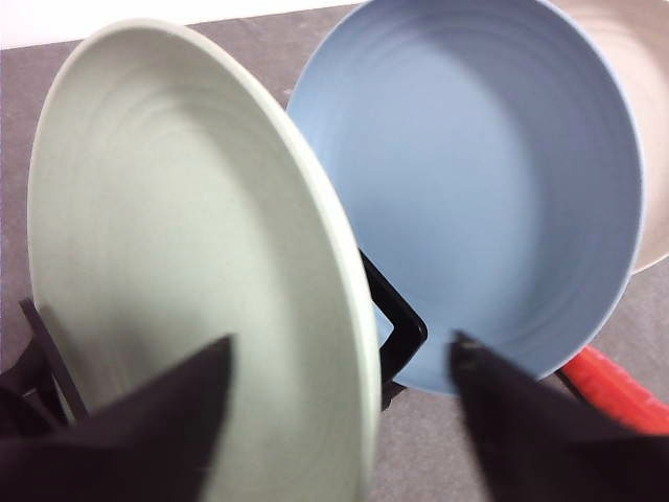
To reach the green plate @ x=189, y=272, the blue plate @ x=481, y=178 would have to move horizontally in the image, toward the left.
Sliding the blue plate @ x=481, y=178 over to the green plate @ x=189, y=272 would move it in the image in this vertical direction: down.
